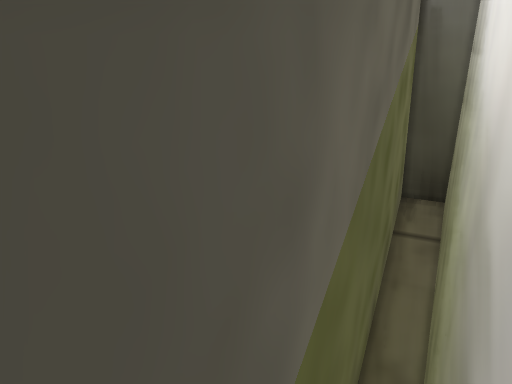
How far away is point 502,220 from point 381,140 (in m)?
1.151

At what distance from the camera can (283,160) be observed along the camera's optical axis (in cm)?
65.6

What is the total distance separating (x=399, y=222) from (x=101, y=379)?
295.9 cm

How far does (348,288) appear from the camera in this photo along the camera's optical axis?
4.774 ft

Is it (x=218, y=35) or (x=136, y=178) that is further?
(x=218, y=35)

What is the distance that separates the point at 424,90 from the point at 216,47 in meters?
2.613

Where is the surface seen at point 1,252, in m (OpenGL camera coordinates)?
(-0.137, -0.032, -0.239)

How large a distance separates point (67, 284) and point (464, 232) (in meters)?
1.103

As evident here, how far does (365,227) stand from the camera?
1.637 meters

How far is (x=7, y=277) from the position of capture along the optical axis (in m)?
0.245

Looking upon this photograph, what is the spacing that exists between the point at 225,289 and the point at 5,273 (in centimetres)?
30.7

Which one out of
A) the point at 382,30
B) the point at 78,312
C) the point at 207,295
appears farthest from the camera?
the point at 382,30

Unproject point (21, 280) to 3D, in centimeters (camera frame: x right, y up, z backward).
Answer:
(-13.4, -5.0, -25.4)

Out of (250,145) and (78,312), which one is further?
(250,145)

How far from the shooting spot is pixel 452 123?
2.813m

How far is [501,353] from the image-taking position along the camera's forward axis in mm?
474

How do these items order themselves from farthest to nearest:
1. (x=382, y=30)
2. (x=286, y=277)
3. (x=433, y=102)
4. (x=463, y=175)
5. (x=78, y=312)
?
(x=433, y=102) → (x=463, y=175) → (x=382, y=30) → (x=286, y=277) → (x=78, y=312)

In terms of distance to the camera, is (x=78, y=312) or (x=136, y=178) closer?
(x=78, y=312)

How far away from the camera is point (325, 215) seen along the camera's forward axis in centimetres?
97.6

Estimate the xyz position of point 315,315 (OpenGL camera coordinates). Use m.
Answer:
(0.137, -0.285, -1.028)

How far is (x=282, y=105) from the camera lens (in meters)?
0.619

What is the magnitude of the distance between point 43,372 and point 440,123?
2930mm

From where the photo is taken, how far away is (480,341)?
0.628m
